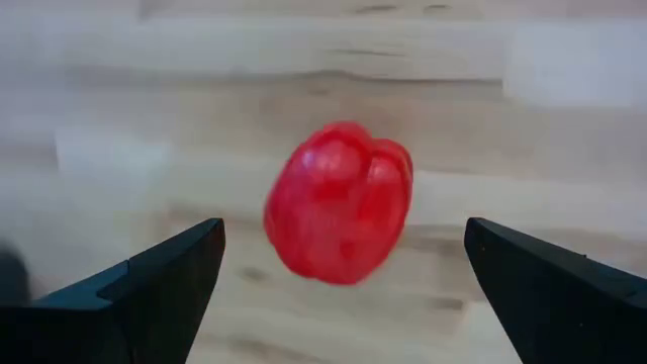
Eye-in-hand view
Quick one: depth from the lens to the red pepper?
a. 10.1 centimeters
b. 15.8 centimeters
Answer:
b
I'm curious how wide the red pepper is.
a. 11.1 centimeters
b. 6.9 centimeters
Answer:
b
